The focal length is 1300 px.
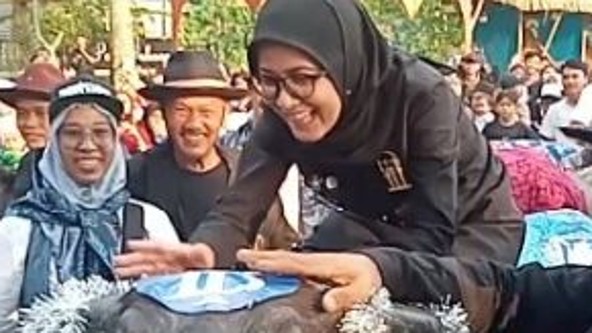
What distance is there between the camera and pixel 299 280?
7.80 feet

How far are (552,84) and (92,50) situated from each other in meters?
6.31

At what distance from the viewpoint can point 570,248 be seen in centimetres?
370

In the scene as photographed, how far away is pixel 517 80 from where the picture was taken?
12.2 meters

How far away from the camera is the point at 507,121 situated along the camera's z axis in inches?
387

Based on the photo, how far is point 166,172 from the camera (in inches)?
208

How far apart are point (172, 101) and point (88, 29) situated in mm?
12715

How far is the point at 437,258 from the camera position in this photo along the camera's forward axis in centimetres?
276

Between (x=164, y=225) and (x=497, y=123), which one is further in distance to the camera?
(x=497, y=123)

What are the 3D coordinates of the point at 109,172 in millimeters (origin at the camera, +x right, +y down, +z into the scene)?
(-595, 20, 4169)

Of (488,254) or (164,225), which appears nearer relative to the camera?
(488,254)

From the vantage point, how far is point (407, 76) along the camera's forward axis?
323 centimetres

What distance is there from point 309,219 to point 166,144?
2.25 ft

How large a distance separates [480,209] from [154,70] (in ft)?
43.4

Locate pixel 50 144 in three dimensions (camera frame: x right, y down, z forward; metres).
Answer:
(-0.80, -0.07, 4.27)

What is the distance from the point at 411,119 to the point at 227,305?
111 cm

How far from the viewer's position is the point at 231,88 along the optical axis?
18.1ft

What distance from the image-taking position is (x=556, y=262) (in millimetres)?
3614

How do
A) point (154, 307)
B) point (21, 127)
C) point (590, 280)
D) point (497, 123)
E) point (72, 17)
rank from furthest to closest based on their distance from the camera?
point (72, 17) → point (497, 123) → point (21, 127) → point (590, 280) → point (154, 307)

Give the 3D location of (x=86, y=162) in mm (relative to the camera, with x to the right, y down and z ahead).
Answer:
(-658, -12, 4121)

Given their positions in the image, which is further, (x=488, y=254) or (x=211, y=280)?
(x=488, y=254)

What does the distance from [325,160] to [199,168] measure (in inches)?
81.6

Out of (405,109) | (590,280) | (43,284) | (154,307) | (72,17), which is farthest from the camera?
(72,17)
